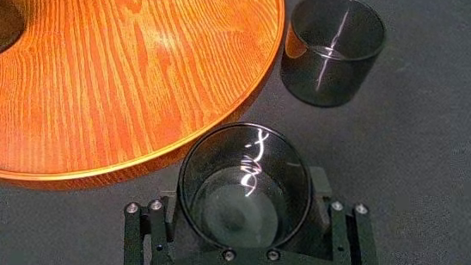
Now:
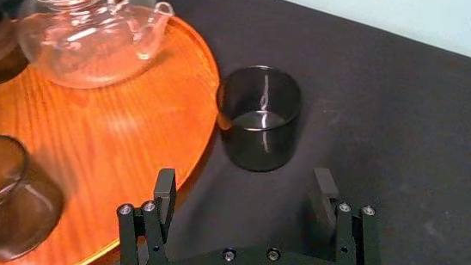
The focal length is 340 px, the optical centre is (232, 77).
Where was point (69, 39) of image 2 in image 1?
out of view
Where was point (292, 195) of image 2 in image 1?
[350, 135]
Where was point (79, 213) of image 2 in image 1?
[128, 115]
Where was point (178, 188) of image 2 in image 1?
[234, 107]
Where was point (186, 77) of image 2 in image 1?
out of view
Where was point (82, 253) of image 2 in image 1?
[130, 153]
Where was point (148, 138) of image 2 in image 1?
[202, 54]
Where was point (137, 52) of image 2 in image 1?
out of view
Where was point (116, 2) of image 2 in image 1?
out of view
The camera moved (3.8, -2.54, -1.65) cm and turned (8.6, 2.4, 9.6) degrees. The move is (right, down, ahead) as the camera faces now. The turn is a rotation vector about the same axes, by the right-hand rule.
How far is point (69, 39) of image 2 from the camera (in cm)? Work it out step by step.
Same point in image 1: out of view, so can't triangulate
Depth by eye ≈ 30.4 cm
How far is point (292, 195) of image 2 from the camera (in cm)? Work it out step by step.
Same point in image 1: (350, 135)
Lens distortion: small
Without the rotation = (350, 135) rotated by (-8.6, -2.4, -9.6) degrees = (350, 168)
Parallax in x = 350 − 292 = 58 px
Pixels from centre = 350 − 232 = 118 px
Depth = (focal length × move right − pixels from centre × move ahead) / parallax = (340 × 3.8 − 118 × (-1.65)) / 58 = (1292 − (-194.7)) / 58 = 1486.7 / 58 = 25.6 cm
